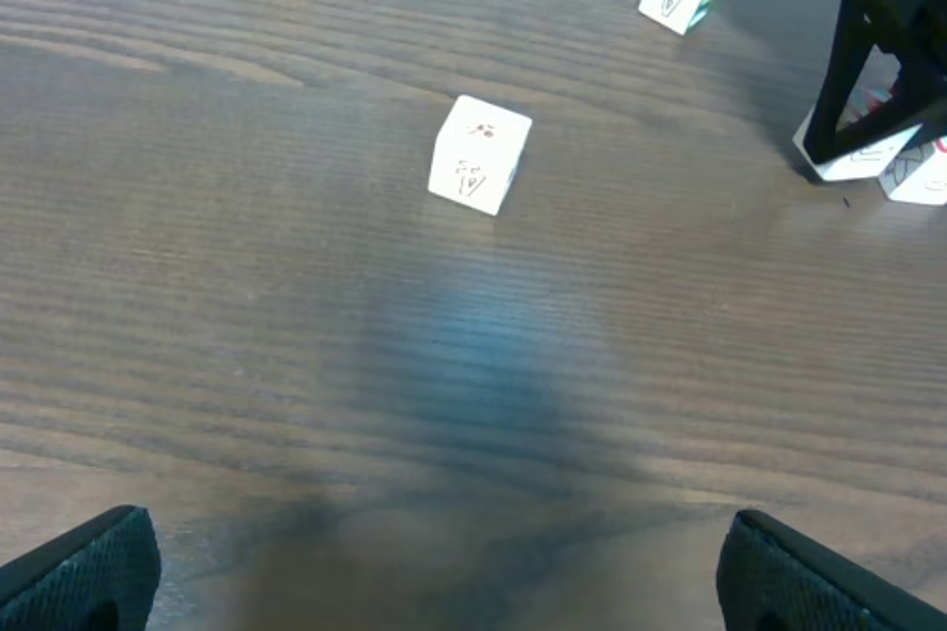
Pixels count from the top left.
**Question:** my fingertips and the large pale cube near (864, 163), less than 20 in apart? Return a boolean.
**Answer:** true

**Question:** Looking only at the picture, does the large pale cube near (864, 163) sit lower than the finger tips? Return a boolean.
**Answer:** false

